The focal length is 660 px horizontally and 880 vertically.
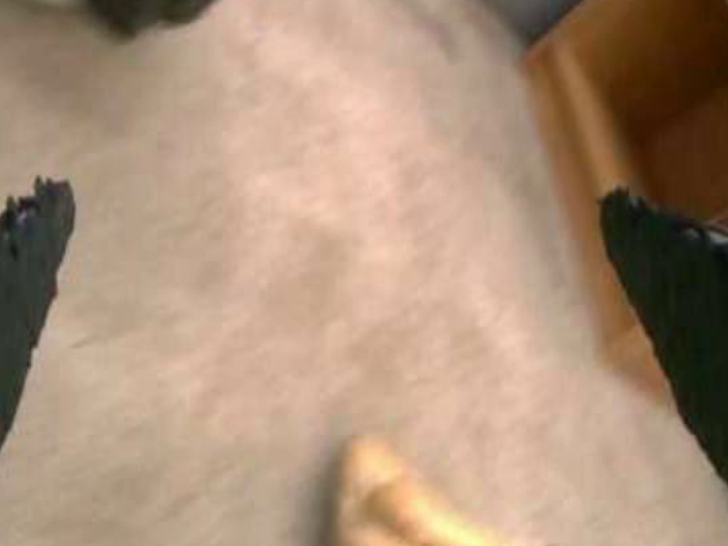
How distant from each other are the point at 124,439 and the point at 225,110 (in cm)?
22.7

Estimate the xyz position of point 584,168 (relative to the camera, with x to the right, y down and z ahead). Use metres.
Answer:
(0.306, -0.111, 0.958)

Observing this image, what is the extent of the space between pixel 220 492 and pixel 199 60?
0.832 feet

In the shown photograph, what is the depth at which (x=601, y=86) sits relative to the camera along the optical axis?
1.110 meters

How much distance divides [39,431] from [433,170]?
50.6 cm

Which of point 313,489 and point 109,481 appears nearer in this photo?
point 109,481

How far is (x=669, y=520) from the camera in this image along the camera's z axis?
2.832 ft

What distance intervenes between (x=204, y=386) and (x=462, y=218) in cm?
41.5

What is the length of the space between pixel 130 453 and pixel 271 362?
0.399ft

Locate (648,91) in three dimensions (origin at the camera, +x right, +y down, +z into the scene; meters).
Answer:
(0.465, -0.227, 1.132)

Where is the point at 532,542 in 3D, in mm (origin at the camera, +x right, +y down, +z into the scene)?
(145, 177, 616)

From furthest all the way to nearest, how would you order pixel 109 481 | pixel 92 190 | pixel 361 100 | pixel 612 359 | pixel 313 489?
1. pixel 612 359
2. pixel 361 100
3. pixel 313 489
4. pixel 92 190
5. pixel 109 481

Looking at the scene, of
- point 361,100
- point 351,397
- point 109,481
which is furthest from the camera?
point 361,100

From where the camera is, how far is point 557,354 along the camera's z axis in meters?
0.799

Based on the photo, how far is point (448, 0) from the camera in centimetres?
96.8

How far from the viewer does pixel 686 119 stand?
1176 millimetres

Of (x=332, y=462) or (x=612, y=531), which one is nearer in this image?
(x=332, y=462)

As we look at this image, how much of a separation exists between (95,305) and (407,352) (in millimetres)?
286

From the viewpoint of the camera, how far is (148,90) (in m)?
0.444

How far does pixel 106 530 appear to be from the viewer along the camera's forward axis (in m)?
0.319

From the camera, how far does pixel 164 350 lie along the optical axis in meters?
0.382

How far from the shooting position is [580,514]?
0.703 m

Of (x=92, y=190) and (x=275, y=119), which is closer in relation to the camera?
(x=92, y=190)
